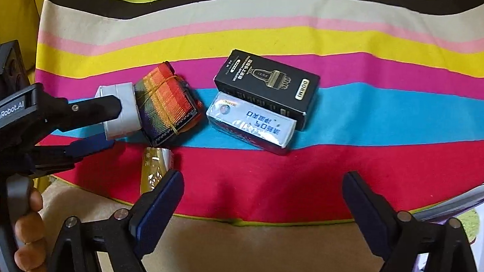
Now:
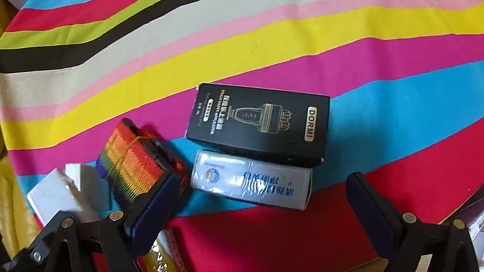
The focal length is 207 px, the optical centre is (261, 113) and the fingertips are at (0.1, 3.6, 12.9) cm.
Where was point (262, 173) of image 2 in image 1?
[260, 114]
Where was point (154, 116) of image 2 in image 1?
[186, 70]
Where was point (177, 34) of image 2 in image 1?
[220, 17]
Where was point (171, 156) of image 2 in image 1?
[195, 96]
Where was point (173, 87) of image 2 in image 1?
[207, 53]
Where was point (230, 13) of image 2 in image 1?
[265, 12]
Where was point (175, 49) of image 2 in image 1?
[216, 26]
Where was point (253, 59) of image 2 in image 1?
[274, 48]
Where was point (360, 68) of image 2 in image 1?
[352, 71]
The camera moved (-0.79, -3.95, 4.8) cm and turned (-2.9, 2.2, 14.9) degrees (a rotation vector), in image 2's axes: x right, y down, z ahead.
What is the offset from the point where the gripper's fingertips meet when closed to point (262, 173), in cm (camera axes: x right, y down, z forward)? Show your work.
Match in image 1: (260, 114)
Lens distortion: small
With the camera's turn undone = (260, 114) rotated by (2.9, -2.2, -14.9) degrees = (251, 105)
Disparity in y = 105 - 173 = -68 px
Pixels from centre = 105 - 113 = -8 px
Depth = (focal length * move down - pixels from centre * move ahead) / disparity = (207 * (-3.95) - (-8) * 4.8) / (-68) = (-817.65 - (-38.4)) / (-68) = -779.25 / (-68) = 11.5 cm
Right of the camera = (x - centre x) * depth / focal length = (262 - 261) * 11.5 / 207 = 0.1 cm
Down from the camera = (y - centre y) * depth / focal length = (173 - 113) * 11.5 / 207 = 3.3 cm
Offset = (right, down, depth) - fingertips = (0.1, 3.3, 11.5) - (0.1, 3.6, 12.9) = (0.0, -0.3, -1.4) cm
Between the fingers? yes
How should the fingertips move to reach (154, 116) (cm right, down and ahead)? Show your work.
Match in image 1: (186, 70)
Lens distortion: too large to triangulate
Depth ~ 17.3 cm
Right of the camera ~ -9.9 cm
Down from the camera ~ 0.2 cm
Offset = (right, down, depth) - fingertips = (-9.9, 0.2, 17.3) - (0.1, 3.6, 12.9) = (-10.0, -3.4, 4.4) cm
Between the fingers? no
